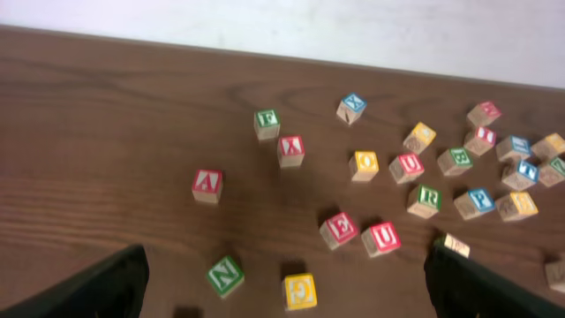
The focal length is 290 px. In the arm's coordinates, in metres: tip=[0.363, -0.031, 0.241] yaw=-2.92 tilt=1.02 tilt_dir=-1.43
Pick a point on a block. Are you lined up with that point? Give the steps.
Block: at (224, 276)
Spot straight below the gripper: (249, 313)
Error right in the image: about -0.029 m
Error up in the image: about 0.031 m
Image right, in the arm's axes = (cos(yaw), sin(yaw)) = (cos(-2.92), sin(-2.92)) = (-0.976, -0.220)
Image up, in the arm's axes = (-sin(yaw), cos(yaw)) = (0.220, -0.976)
Move = error right * image right + error up * image up = -0.029 * (-0.976, -0.220) + 0.031 * (0.220, -0.976) = (0.035, -0.024) m
Goal = tip + move = (0.363, -0.031) + (0.035, -0.024) = (0.398, -0.055) m
Distance to move = sqrt(0.035^2 + (-0.024)^2) = 0.042 m
Lined up (within 0.02 m)? 0.042 >= 0.02, so no
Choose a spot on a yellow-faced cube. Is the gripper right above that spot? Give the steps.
Yellow-faced cube: at (364, 163)
Spot straight below the gripper: (249, 313)
Error right in the image: about 0.138 m
Error up in the image: about 0.178 m
Image right, in the arm's axes = (cos(yaw), sin(yaw)) = (cos(-2.92), sin(-2.92)) = (-0.976, -0.220)
Image up, in the arm's axes = (-sin(yaw), cos(yaw)) = (0.220, -0.976)
Move = error right * image right + error up * image up = 0.138 * (-0.976, -0.220) + 0.178 * (0.220, -0.976) = (-0.096, -0.204) m
Goal = tip + move = (0.363, -0.031) + (-0.096, -0.204) = (0.267, -0.235) m
Distance to move = sqrt((-0.096)^2 + (-0.204)^2) = 0.225 m
Lined up (within 0.02 m)? 0.225 >= 0.02, so no
